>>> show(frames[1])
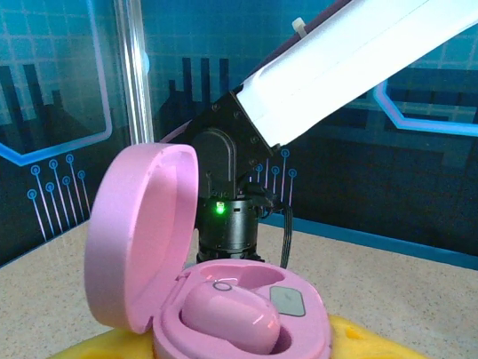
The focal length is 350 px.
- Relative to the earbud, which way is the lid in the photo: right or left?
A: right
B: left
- B
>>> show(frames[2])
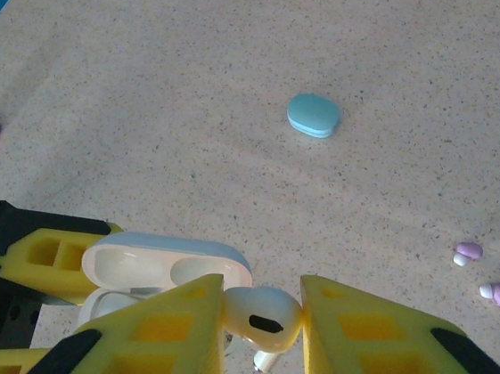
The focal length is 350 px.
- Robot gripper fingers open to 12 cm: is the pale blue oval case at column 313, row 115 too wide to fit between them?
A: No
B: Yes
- A
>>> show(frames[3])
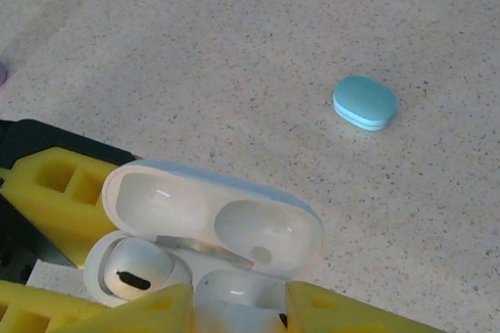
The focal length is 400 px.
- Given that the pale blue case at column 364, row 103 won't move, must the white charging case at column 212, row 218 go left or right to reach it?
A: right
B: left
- A
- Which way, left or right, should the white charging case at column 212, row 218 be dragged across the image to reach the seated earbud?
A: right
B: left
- B
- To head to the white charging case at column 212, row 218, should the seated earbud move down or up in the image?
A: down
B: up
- B
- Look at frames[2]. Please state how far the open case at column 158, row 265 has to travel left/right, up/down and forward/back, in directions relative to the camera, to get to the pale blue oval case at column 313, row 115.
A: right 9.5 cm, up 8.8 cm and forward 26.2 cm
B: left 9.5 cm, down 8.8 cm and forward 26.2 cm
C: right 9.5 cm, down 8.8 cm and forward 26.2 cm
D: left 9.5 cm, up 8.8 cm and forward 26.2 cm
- A
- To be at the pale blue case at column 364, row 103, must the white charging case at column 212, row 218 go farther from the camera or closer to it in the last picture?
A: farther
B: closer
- A
